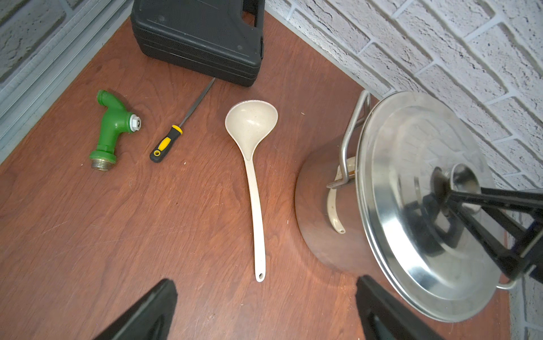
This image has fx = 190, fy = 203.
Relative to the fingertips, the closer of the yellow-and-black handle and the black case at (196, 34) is the yellow-and-black handle.
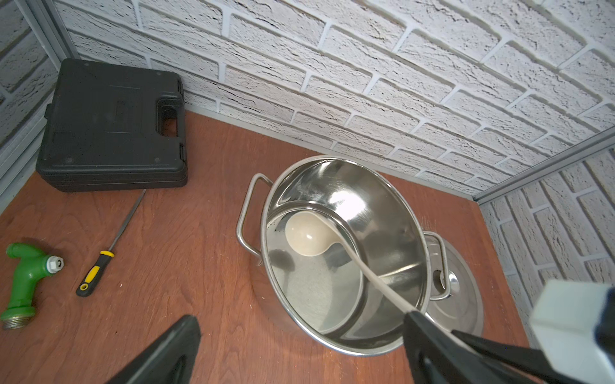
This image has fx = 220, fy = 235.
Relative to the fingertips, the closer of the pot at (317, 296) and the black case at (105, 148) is the pot.
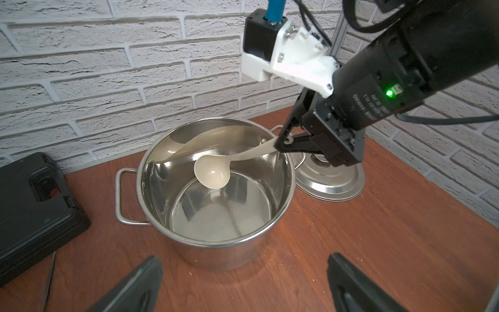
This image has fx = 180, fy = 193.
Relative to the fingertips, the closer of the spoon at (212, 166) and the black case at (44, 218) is the spoon.
